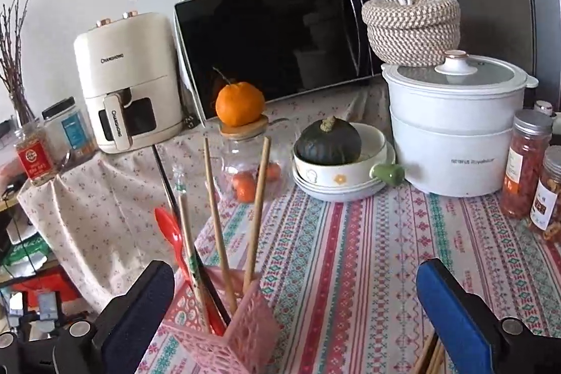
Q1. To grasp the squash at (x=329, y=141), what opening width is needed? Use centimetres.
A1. 10.0 cm

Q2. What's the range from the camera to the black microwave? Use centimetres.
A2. 56.1 cm

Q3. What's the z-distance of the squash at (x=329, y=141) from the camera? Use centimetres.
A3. 46.1 cm

